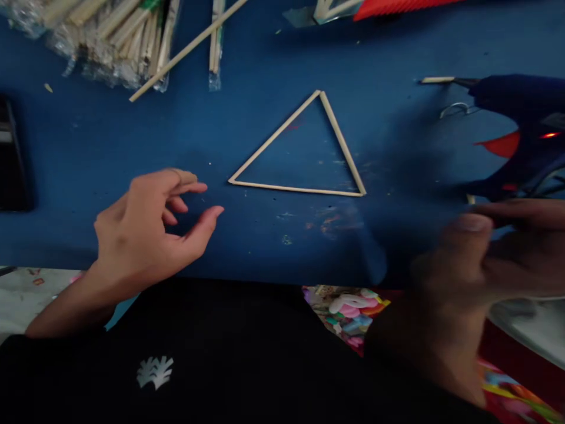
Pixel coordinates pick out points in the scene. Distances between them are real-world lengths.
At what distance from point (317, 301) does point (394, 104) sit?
4.976 feet

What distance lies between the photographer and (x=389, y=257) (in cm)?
28.9

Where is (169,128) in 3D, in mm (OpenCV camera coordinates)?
(-108, -113, 163)

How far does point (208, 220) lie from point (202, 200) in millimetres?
46

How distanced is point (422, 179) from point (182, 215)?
26.1 centimetres

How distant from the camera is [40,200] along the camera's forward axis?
130 mm

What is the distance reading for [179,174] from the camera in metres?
0.111

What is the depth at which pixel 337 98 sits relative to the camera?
217 millimetres

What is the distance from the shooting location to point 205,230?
0.510 ft

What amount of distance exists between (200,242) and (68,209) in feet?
0.563

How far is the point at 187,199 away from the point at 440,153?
26.9 centimetres

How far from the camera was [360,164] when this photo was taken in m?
0.246

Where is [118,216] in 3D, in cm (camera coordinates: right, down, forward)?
(-9.8, 0.4, 9.0)

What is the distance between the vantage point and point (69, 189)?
0.138 meters

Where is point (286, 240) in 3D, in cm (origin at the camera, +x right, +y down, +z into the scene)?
(0.2, 4.3, 23.5)

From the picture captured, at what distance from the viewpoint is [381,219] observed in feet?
0.882

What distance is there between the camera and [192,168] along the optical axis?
0.589ft
